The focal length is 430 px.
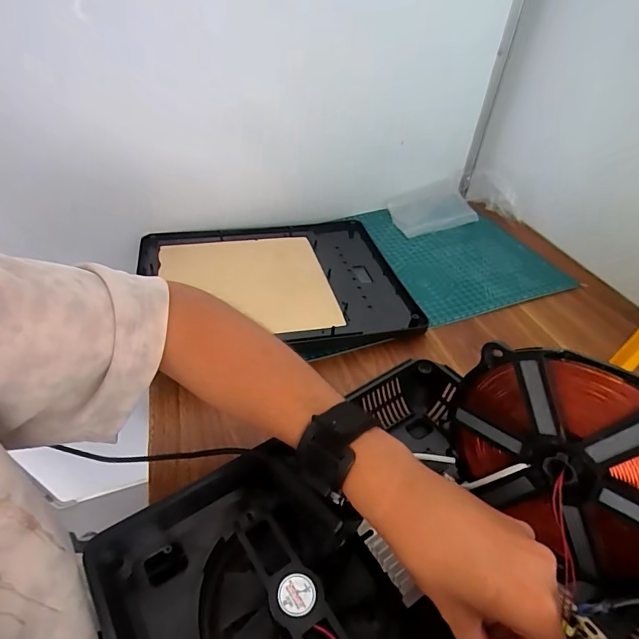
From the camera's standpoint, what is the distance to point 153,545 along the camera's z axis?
325 millimetres

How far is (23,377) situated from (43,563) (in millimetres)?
121

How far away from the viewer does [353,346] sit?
0.521 m

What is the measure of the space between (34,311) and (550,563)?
331 mm

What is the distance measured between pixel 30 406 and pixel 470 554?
0.289m

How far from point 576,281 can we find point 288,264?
390mm

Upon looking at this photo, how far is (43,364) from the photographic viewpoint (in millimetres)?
262

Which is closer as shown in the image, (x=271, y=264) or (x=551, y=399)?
(x=551, y=399)

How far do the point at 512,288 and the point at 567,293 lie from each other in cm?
6.7

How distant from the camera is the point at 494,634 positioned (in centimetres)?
27.6

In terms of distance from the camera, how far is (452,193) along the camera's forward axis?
795 millimetres

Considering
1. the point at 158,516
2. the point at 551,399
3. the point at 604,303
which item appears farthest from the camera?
the point at 604,303

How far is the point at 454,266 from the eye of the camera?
641 mm

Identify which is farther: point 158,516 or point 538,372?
point 158,516

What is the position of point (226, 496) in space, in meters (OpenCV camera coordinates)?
(-0.079, 0.148, 0.355)

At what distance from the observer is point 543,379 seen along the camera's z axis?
11.30 inches

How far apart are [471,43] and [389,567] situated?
1.965 ft

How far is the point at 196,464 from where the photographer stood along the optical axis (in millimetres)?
408

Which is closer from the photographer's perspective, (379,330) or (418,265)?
(379,330)

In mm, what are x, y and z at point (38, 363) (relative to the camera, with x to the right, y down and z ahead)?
(-176, 28, 259)

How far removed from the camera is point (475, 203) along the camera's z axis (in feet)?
2.588

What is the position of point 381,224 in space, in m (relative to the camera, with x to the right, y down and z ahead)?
(0.104, -0.162, 0.756)

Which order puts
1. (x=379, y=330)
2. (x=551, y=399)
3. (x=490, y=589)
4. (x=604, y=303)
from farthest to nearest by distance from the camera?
(x=604, y=303) → (x=379, y=330) → (x=551, y=399) → (x=490, y=589)
